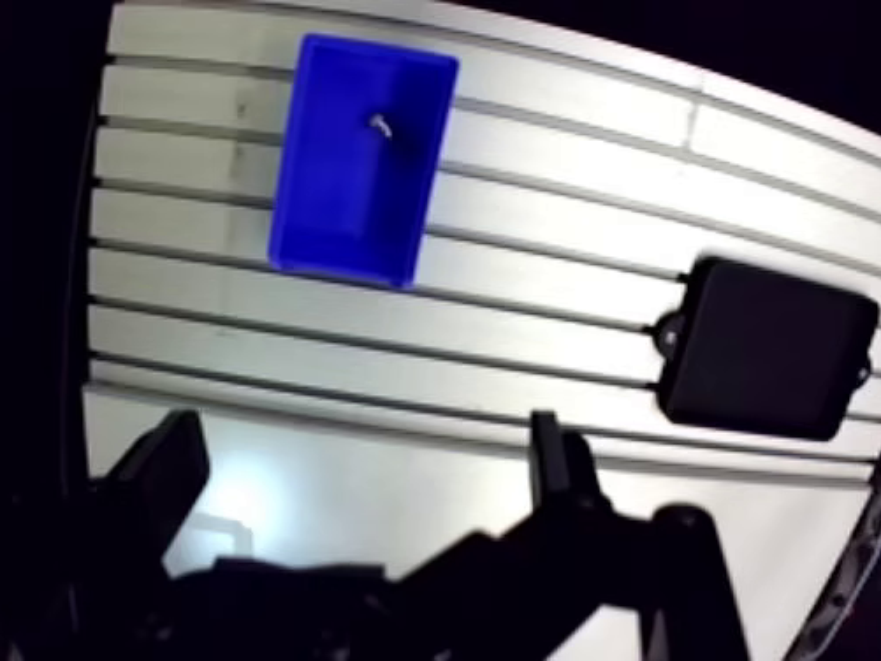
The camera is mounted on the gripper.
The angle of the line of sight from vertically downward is 18°.
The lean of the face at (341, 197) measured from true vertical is 87°.
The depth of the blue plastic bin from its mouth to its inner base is 71 millimetres.
